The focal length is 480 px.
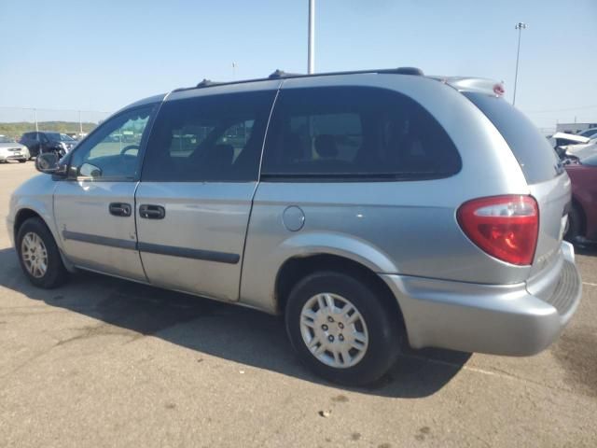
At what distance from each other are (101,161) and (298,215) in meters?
2.20

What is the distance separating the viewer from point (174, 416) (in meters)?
2.66

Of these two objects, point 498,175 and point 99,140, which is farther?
point 99,140

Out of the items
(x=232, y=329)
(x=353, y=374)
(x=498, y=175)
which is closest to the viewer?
(x=498, y=175)

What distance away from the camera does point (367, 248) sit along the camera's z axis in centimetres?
269

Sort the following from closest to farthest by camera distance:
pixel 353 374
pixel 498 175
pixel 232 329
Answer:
pixel 498 175, pixel 353 374, pixel 232 329

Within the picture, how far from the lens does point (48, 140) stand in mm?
24984

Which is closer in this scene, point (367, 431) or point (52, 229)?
point (367, 431)

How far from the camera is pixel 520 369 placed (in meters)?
3.15

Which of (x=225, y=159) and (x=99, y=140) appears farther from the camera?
(x=99, y=140)

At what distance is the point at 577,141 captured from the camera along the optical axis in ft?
34.0

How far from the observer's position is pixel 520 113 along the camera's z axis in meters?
3.15

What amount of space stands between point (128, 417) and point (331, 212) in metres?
1.60

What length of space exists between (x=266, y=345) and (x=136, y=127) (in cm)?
206

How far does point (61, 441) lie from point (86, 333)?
137cm

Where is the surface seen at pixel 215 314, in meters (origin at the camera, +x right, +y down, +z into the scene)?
(-0.71, 0.78, 4.16)

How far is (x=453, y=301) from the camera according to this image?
2516 millimetres

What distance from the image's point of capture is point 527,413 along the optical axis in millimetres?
2656

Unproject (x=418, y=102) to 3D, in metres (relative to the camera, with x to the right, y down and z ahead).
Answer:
(0.67, -0.68, 2.68)

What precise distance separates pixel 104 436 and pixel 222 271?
1.24 m

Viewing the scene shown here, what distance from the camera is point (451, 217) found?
2.44 meters

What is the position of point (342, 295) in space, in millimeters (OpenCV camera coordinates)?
(261, 421, 2848)

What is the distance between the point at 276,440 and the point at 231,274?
1.19m
